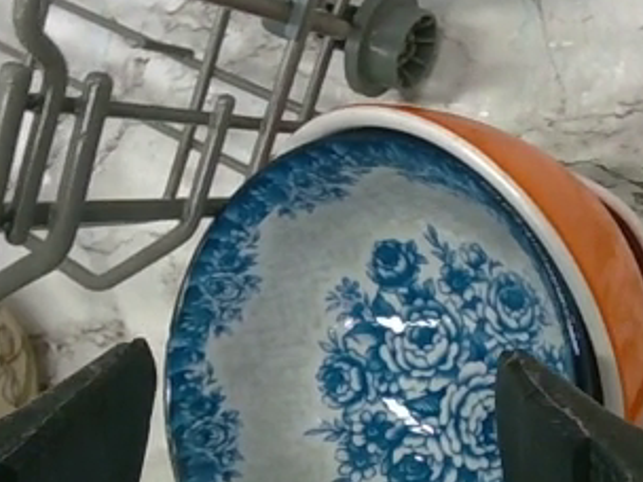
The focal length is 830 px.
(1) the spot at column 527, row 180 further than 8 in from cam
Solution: nope
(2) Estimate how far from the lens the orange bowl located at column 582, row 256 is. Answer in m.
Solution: 0.158 m
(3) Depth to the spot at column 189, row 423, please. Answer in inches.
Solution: 8.8 in
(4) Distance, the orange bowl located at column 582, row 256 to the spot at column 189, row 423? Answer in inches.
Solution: 4.6 in
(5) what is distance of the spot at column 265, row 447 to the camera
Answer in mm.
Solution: 229 mm
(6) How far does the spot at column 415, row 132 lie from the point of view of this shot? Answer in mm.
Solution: 175 mm
